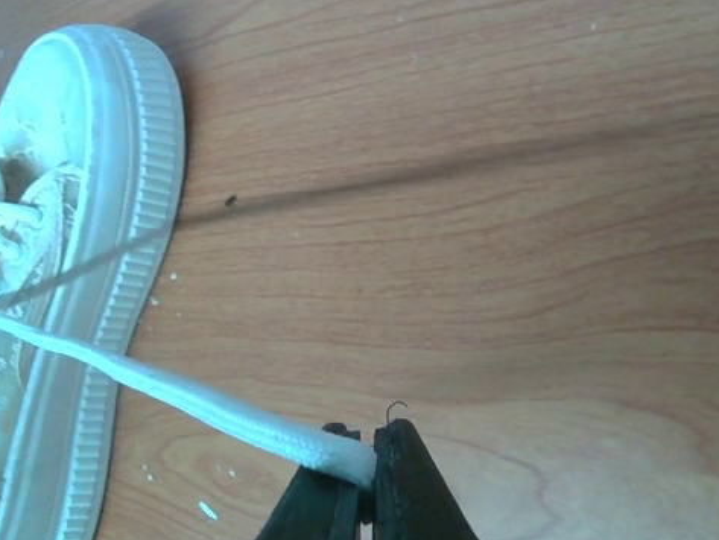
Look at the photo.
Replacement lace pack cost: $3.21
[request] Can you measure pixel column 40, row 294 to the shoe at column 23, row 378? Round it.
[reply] Estimated: 3 cm.
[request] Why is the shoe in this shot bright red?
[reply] The shoe isn't red, it's white.
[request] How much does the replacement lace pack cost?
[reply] The replacement lace pack costs $3.21.
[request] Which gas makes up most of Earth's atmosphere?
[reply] Nitrogen
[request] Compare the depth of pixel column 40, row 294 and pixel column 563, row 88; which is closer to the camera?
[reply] Should be pixel column 563, row 88.
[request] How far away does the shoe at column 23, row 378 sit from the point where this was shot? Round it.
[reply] It's 23 cm away.
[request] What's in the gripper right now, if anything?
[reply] It's holding the end of a white shoelace.
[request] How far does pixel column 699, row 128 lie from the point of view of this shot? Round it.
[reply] It's 15 cm away.
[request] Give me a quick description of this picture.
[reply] A black gripper pinches a white lace running to a white shoe at the left, on a wood-grain surface with a few small specks on it.
